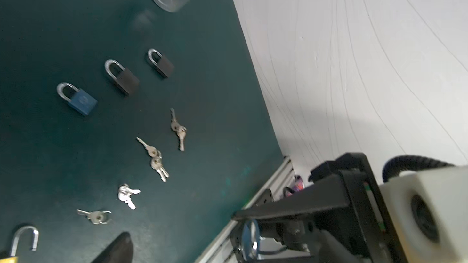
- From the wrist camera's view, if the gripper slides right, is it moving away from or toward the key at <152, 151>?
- away from
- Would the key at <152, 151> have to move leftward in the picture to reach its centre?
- no
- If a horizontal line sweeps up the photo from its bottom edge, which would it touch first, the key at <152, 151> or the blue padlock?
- the key
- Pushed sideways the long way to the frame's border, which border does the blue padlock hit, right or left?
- right
